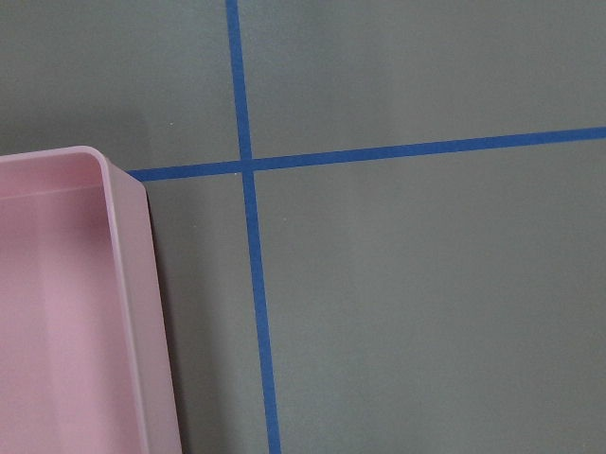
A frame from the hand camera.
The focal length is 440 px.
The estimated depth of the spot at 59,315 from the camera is 14.4 in.
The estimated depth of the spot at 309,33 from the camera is 14.8 in.
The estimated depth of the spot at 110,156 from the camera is 14.6 in.
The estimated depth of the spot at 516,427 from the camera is 15.2 in.
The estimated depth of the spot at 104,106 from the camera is 14.6 in.
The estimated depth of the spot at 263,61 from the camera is 14.8 in.
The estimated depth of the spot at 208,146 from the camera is 14.7 in.
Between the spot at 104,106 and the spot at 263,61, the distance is 5.5 in.
